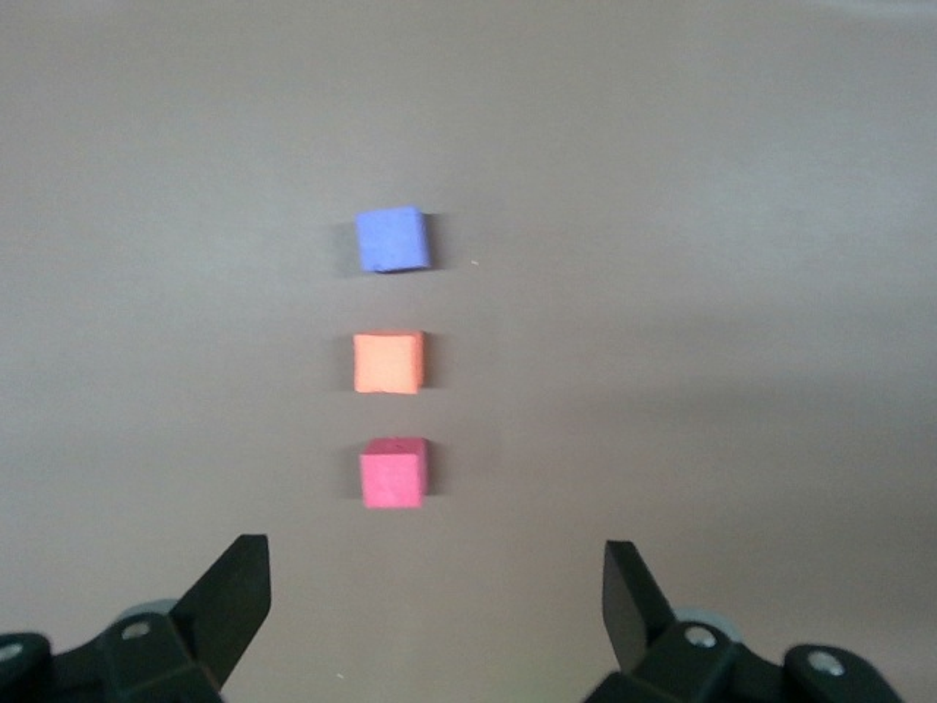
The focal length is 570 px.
Q: If the end effector should aim straight at the orange block, what in-plane move is needed in m? Roughly is fine. Number only. Positive means right and up.
A: (-0.08, +0.02)
Q: how much do i slide the jaws over and up or down so they're lined up on the purple-blue cube @ (x=394, y=239)
Measure in m. Roughly is fine. Number only. Use signs: + is right and up.
A: (-0.07, +0.14)
Q: Give the distance from the end effector fingertips to the pinkish-red cube @ (x=394, y=473). Measure in m. Roughly is fine. Number only.
A: 0.45
